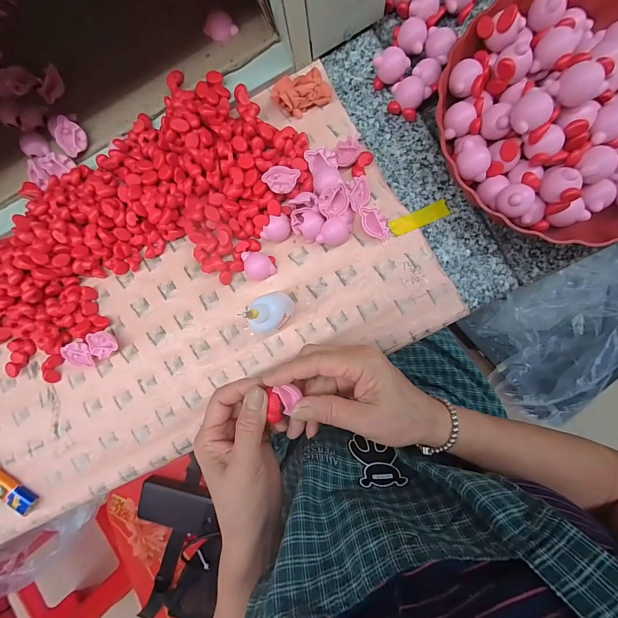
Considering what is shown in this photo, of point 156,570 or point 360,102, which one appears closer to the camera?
point 360,102

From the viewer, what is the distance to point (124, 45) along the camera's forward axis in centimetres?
40.0

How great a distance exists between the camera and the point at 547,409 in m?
0.844

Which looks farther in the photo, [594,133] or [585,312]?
[585,312]

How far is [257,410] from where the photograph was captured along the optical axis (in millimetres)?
254

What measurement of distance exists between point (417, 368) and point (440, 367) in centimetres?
2.9

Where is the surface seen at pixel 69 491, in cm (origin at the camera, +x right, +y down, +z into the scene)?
(-27.0, 20.6, 34.7)

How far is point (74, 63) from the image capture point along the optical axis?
1.252 ft

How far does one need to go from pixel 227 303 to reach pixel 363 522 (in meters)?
0.231

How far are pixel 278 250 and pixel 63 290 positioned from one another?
24.7 cm

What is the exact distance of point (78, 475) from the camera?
34.6cm

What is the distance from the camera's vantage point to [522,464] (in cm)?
24.9

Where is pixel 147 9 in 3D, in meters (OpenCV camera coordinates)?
(-0.211, -0.391, 0.402)

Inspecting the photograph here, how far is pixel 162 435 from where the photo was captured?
1.103 ft

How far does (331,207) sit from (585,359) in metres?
0.993

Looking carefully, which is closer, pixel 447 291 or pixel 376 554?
pixel 376 554

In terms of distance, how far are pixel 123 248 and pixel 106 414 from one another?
185 mm

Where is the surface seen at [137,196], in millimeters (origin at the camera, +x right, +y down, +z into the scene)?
(-177, -116, 318)

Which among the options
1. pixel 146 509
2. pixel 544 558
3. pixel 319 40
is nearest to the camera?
pixel 544 558

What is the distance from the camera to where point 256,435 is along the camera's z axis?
24.7 cm

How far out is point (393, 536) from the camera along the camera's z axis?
0.640ft

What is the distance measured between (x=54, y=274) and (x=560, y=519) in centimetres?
47.2

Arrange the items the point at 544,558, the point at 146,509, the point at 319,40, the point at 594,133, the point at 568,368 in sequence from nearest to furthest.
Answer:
1. the point at 544,558
2. the point at 594,133
3. the point at 319,40
4. the point at 146,509
5. the point at 568,368
